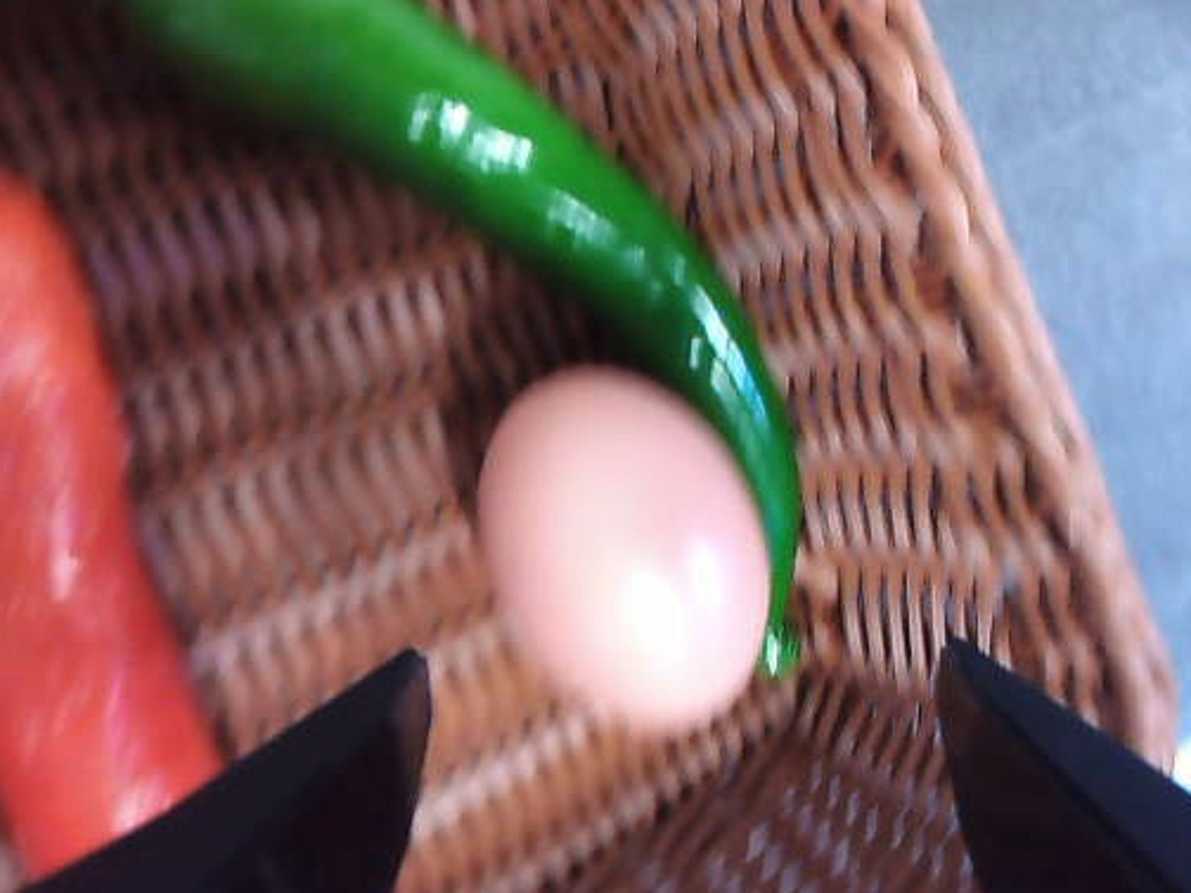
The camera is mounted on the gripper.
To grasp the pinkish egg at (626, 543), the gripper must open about 4.5 centimeters.
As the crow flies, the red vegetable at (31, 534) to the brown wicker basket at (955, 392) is 14.0 centimeters.
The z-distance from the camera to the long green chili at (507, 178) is 16.6 centimeters.
